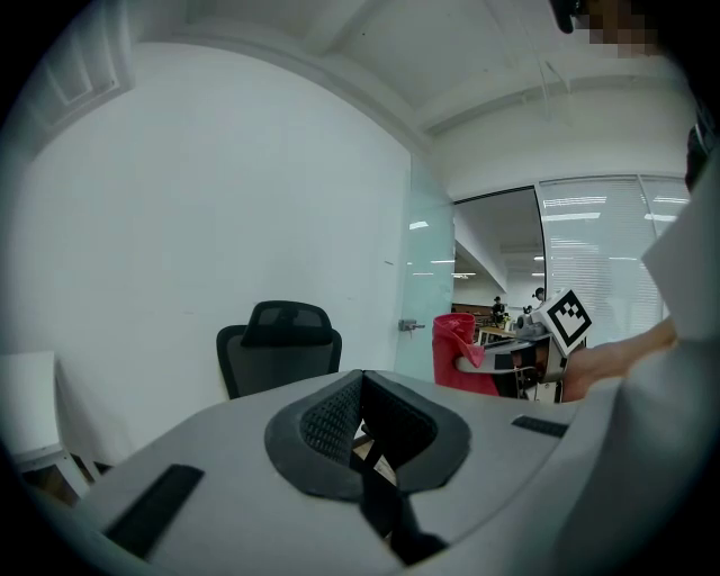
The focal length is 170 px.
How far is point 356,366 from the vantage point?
97.1cm

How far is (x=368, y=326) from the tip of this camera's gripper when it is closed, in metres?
0.942

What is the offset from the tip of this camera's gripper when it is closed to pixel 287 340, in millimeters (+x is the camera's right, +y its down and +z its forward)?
(-298, 154, 513)

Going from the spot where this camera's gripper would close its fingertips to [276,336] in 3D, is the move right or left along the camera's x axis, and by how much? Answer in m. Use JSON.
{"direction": "left", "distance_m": 0.330}

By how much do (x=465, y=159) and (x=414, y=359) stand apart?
2.247 m

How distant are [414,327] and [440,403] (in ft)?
3.682

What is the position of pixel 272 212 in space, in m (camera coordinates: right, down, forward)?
(-0.400, -0.343, 0.681)

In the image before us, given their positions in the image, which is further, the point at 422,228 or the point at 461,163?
the point at 461,163

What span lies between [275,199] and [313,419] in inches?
33.85

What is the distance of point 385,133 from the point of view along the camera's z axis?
44.43 inches

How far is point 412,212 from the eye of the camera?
1.253 meters

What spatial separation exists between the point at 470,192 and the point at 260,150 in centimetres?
192.6

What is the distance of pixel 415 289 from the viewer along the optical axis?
4.032 feet

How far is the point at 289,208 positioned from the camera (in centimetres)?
72.7

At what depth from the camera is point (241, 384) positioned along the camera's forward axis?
1.636 feet

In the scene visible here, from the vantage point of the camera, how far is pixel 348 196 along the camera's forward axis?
3.038 feet

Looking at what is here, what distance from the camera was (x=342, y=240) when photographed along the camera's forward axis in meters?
0.911

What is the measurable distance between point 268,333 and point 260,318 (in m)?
0.065

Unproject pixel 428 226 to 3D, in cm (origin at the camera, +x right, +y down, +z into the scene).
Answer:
(58.0, -53.1, 137.1)

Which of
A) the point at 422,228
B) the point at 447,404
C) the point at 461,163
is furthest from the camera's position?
the point at 461,163

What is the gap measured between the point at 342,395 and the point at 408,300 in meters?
1.129

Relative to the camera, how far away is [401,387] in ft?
0.272

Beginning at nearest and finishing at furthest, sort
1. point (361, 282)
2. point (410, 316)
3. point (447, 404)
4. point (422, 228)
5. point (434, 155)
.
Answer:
point (447, 404) → point (361, 282) → point (410, 316) → point (422, 228) → point (434, 155)

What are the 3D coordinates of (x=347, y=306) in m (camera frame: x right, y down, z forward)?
(-0.079, 0.105, 0.935)

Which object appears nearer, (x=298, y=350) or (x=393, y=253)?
(x=298, y=350)

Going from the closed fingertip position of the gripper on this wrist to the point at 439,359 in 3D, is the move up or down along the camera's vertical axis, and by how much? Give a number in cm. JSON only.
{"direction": "down", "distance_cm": 4.1}

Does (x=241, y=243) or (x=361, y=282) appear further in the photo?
(x=361, y=282)
